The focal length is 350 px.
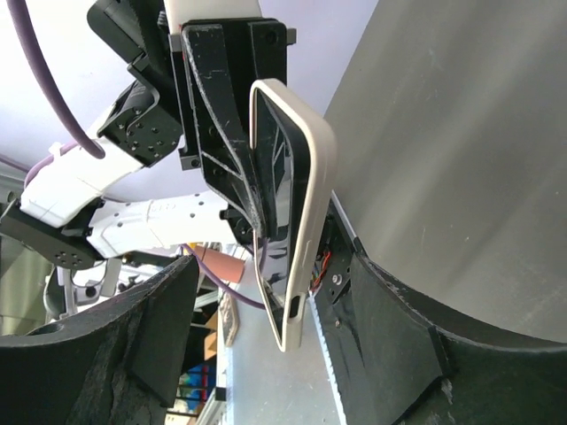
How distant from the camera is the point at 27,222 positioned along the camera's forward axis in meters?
0.404

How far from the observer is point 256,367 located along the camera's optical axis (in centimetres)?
62.4

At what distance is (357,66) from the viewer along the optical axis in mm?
578

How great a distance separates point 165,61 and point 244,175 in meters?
0.144

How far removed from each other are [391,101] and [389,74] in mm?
49

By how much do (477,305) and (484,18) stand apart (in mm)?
272

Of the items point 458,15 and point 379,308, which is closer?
point 379,308

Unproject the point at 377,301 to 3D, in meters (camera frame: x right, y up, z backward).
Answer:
(0.029, -0.027, -0.107)

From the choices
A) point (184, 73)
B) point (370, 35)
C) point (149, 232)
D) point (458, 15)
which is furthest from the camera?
point (370, 35)

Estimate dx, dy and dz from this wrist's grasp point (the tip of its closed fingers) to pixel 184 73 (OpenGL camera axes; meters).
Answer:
(-0.059, 0.111, -0.071)

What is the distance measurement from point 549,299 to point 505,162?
10.9 cm

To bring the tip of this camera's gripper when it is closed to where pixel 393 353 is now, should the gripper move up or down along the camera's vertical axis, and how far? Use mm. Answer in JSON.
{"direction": "down", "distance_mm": 17}

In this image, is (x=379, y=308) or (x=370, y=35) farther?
(x=370, y=35)

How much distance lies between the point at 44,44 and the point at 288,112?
24.85 inches

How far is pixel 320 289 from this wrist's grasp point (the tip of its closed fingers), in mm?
345

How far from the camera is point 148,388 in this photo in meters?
0.089

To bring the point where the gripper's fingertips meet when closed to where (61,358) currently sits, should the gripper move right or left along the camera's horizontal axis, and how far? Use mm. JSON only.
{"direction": "left", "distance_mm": 31}

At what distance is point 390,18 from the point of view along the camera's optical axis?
1.682ft

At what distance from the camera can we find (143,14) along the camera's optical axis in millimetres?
243

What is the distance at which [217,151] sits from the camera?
0.757ft

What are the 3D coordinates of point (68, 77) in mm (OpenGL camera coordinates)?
(-372, 239, -594)

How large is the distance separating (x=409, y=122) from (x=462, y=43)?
9.1 cm

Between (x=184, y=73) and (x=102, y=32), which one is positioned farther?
(x=102, y=32)

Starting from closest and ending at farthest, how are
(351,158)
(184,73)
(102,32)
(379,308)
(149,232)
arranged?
(379,308) → (184,73) → (102,32) → (149,232) → (351,158)

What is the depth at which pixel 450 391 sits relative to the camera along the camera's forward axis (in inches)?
2.48

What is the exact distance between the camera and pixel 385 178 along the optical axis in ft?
1.361

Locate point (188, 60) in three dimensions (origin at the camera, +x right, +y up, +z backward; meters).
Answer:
(-0.056, 0.091, -0.202)
